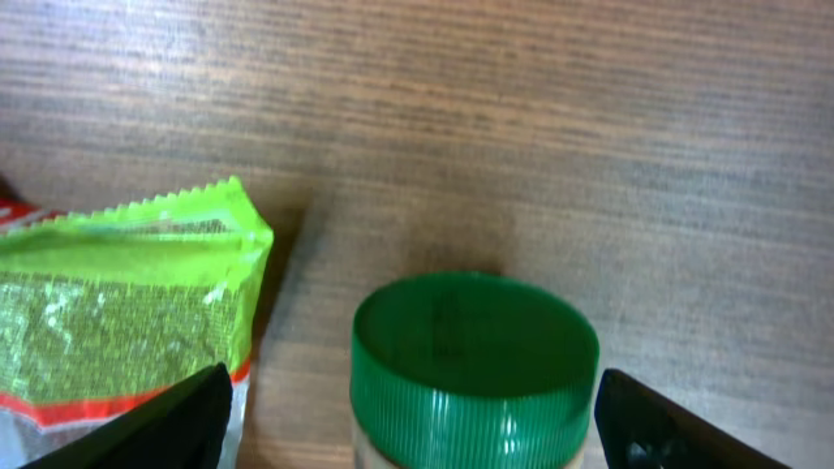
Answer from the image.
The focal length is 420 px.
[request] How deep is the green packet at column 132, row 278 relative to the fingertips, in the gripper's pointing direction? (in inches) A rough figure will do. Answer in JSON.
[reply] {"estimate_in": 1}
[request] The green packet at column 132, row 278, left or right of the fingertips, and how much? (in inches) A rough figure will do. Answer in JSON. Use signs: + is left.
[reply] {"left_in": 3}
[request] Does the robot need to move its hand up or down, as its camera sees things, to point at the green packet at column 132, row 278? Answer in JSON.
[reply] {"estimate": "up"}
